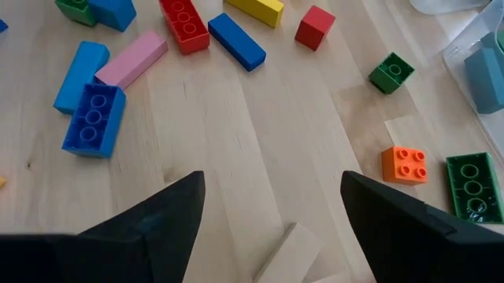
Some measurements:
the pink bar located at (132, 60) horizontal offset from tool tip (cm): left 13
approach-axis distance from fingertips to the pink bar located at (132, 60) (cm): 17
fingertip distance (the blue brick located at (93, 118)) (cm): 20
